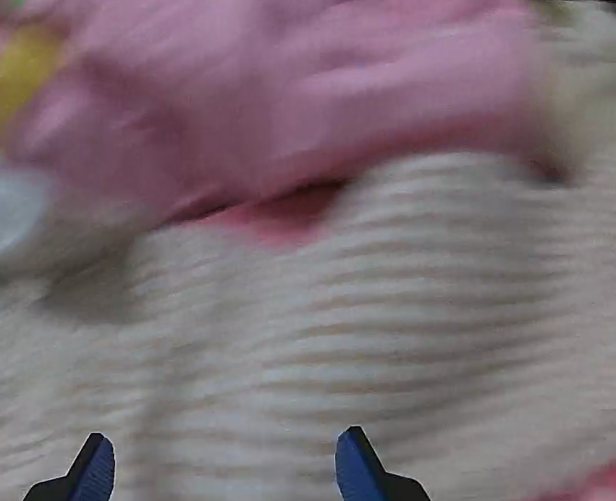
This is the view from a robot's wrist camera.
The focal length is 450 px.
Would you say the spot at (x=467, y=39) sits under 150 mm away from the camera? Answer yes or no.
no

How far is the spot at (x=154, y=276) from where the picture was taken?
approximately 285 mm

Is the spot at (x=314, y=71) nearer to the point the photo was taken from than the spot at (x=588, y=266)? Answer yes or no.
no

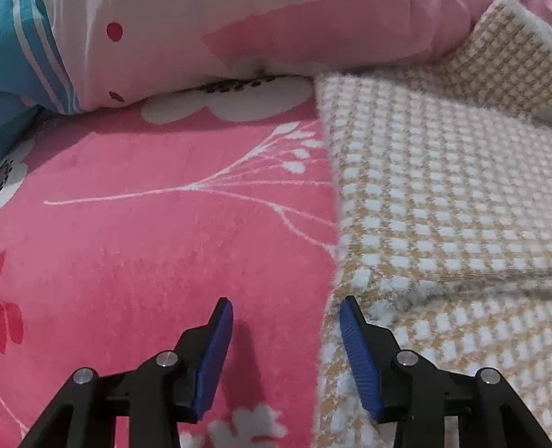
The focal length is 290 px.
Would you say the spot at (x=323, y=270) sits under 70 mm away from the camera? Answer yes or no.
no

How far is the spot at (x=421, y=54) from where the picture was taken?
approximately 213 mm

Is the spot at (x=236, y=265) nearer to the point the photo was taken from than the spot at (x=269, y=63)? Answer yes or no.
yes

